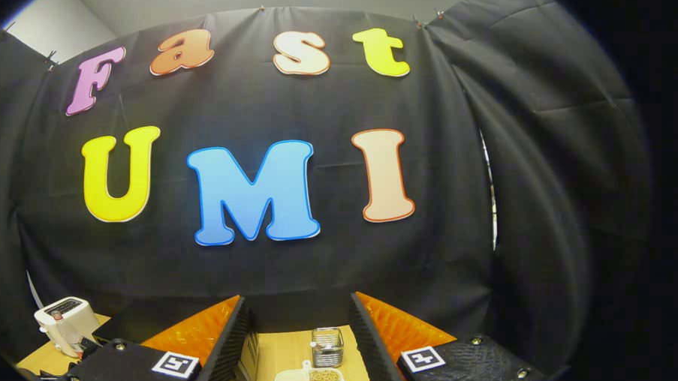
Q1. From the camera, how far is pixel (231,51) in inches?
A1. 23.9in

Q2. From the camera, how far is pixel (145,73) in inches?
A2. 20.0in

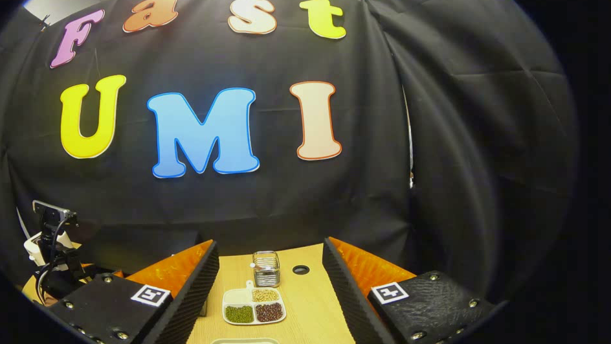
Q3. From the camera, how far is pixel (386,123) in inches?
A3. 30.1in

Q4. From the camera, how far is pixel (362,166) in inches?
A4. 30.4in

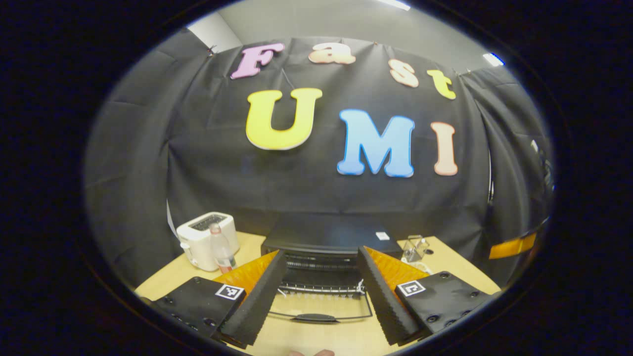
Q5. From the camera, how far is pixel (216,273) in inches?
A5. 14.8in

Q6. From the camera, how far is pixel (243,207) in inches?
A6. 26.9in

